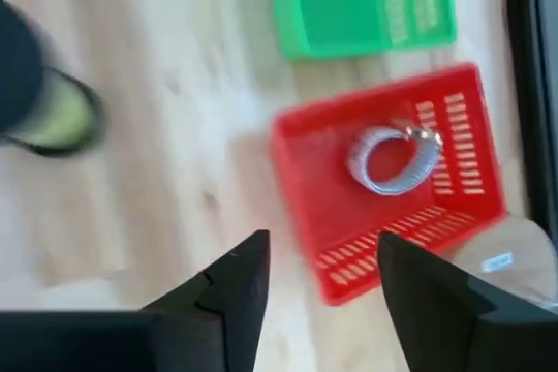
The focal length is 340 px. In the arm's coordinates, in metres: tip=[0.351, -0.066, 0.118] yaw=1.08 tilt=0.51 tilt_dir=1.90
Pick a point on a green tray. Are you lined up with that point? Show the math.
Green tray: at (330, 29)
Going straight down, the gripper lands at: (240, 215)
Gap right in the image ≈ 0.065 m
Gap up in the image ≈ 0.136 m
Image right, in the arm's axes = (cos(yaw), sin(yaw)) = (cos(1.08), sin(1.08)) = (0.471, 0.882)
Image up, in the arm's axes = (-sin(yaw), cos(yaw)) = (-0.882, 0.471)
Move = gap right × image right + gap up × image up = 0.065 × (0.471, 0.882) + 0.136 × (-0.882, 0.471) = (-0.089, 0.121) m
Target = tip + move = (0.351, -0.066) + (-0.089, 0.121) = (0.262, 0.055) m
Length of the move = √((-0.089)² + 0.121²) = 0.150 m
Lined up (within 0.02 m)? 0.150 ≥ 0.02, so no
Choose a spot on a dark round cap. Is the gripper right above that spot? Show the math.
Dark round cap: at (1, 52)
Going straight down, the gripper lands at: (240, 215)
Gap right in the image ≈ -0.095 m
Gap up in the image ≈ 0.059 m
Image right, in the arm's axes = (cos(yaw), sin(yaw)) = (cos(1.08), sin(1.08)) = (0.471, 0.882)
Image up, in the arm's axes = (-sin(yaw), cos(yaw)) = (-0.882, 0.471)
Move = gap right × image right + gap up × image up = -0.095 × (0.471, 0.882) + 0.059 × (-0.882, 0.471) = (-0.097, -0.056) m
Target = tip + move = (0.351, -0.066) + (-0.097, -0.056) = (0.254, -0.122) m
Length of the move = √((-0.097)² + (-0.056)²) = 0.112 m
Lined up (within 0.02 m)? 0.112 ≥ 0.02, so no
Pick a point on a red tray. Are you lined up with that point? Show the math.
Red tray: at (454, 206)
Going straight down, the gripper lands at: (240, 215)
Gap right in the image ≈ 0.165 m
Gap up in the image ≈ 0.004 m
Image right, in the arm's axes = (cos(yaw), sin(yaw)) = (cos(1.08), sin(1.08)) = (0.471, 0.882)
Image up, in the arm's axes = (-sin(yaw), cos(yaw)) = (-0.882, 0.471)
Move = gap right × image right + gap up × image up = 0.165 × (0.471, 0.882) + 0.004 × (-0.882, 0.471) = (0.074, 0.147) m
Target = tip + move = (0.351, -0.066) + (0.074, 0.147) = (0.425, 0.081) m
Length of the move = √(0.074² + 0.147²) = 0.165 m
Lined up (within 0.02 m)? 0.165 ≥ 0.02, so no
